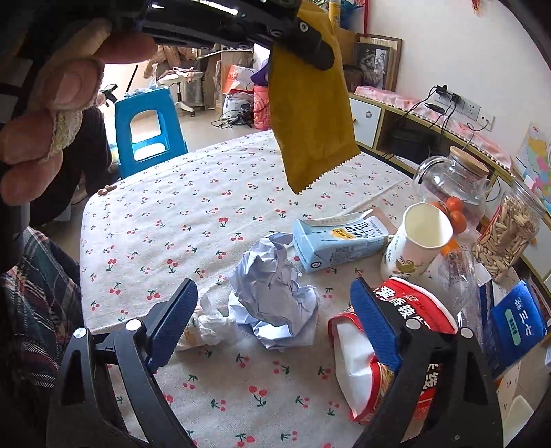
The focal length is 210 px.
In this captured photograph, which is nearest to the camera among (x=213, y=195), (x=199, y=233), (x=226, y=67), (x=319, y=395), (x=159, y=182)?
(x=319, y=395)

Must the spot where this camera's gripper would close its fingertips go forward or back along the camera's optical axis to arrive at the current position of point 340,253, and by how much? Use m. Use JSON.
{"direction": "forward", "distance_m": 0.081}

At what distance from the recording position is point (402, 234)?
0.169m

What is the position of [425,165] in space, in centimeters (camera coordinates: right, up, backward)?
(22.8, 9.1, -25.7)

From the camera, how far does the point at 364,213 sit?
10.23 inches

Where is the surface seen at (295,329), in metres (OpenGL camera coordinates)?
(0.014, -0.075, -0.139)

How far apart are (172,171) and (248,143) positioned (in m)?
0.201

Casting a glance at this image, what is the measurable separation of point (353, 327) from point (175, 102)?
271.5cm

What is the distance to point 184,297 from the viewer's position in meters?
0.090

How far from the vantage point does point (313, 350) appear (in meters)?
0.162

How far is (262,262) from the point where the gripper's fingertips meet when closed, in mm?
16

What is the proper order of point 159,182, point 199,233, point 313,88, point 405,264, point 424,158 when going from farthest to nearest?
1. point 424,158
2. point 159,182
3. point 199,233
4. point 405,264
5. point 313,88

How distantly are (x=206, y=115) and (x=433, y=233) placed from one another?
235.6 cm

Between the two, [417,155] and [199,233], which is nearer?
[199,233]

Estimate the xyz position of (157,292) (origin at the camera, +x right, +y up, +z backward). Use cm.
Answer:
(-12.4, -7.0, -19.0)

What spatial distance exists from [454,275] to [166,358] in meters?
0.253

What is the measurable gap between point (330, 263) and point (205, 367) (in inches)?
6.27

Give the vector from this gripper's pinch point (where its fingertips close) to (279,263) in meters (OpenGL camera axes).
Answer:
(0.002, 0.011, -0.013)

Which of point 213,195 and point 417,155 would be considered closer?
point 213,195

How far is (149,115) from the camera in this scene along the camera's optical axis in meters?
2.195

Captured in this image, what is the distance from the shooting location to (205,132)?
156.0 cm

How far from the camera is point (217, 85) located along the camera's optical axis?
178.4 centimetres

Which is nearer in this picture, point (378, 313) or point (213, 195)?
point (378, 313)

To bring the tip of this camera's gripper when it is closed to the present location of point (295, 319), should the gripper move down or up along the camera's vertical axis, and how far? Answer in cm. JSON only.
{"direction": "down", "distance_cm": 3.1}

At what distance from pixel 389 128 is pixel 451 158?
67.2 centimetres

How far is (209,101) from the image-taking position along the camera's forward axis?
2167mm

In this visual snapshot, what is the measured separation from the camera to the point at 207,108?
222.2cm
